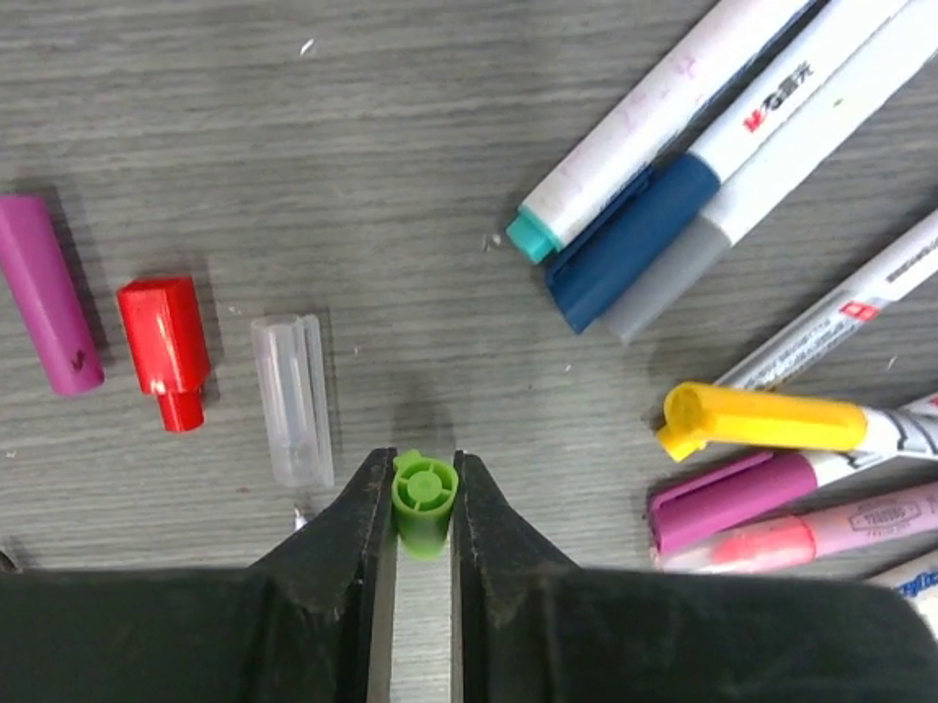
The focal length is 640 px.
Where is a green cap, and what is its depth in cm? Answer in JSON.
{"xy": [424, 481], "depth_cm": 12.3}
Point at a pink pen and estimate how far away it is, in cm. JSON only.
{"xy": [783, 542], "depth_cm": 16.3}
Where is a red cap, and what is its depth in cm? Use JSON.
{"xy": [160, 309], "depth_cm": 13.2}
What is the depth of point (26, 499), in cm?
16.2
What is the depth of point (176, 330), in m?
0.135
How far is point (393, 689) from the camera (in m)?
0.191
